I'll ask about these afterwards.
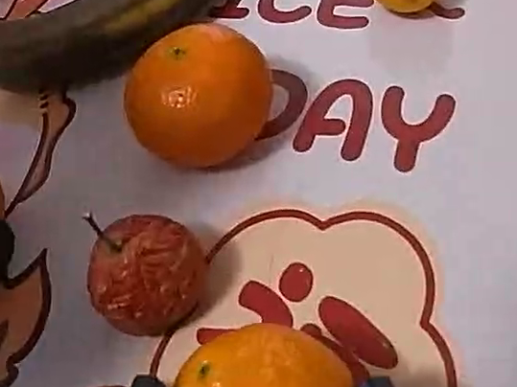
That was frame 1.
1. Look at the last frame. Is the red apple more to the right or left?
Left
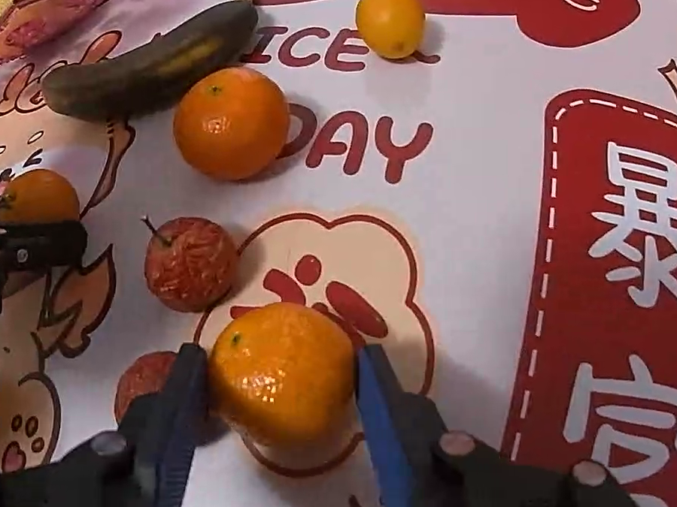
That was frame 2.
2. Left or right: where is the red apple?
Left
